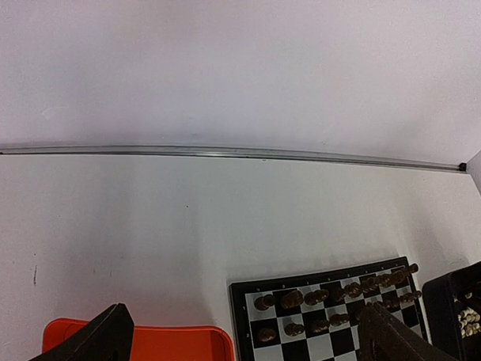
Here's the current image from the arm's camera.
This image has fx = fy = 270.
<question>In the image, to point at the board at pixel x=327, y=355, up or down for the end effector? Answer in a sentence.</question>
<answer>Move the hand down.</answer>
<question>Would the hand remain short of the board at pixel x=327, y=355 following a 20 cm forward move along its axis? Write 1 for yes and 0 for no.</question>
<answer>0</answer>
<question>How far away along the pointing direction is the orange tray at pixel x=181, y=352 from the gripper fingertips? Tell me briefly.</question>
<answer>Approx. 8.6 cm.</answer>
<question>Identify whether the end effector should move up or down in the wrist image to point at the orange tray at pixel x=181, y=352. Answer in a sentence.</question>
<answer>Go down to aim at the orange tray at pixel x=181, y=352.</answer>
